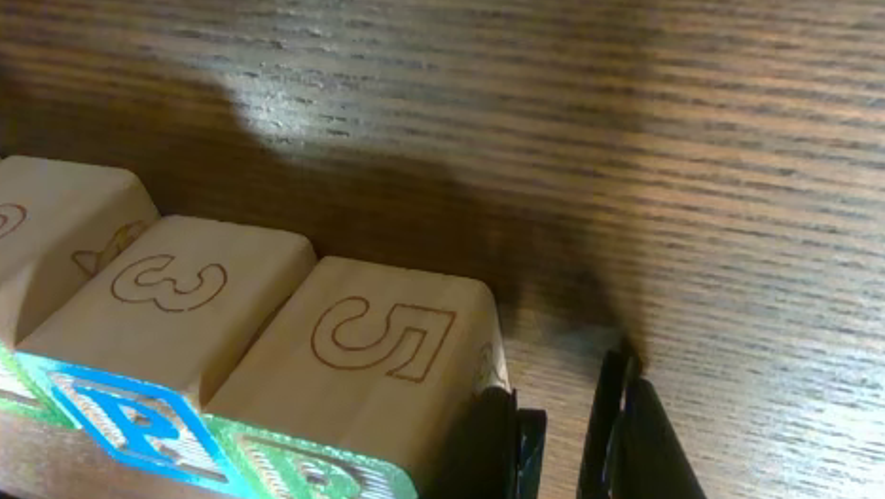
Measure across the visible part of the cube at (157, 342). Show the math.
Physical size: about 4.0 cm
Endpoints: (125, 464), (190, 218)
Apparent size = sqrt((190 - 125)^2 + (464 - 218)^2) = 254 px
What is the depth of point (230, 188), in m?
0.098
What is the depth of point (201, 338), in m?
0.081
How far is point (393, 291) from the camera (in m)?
0.092
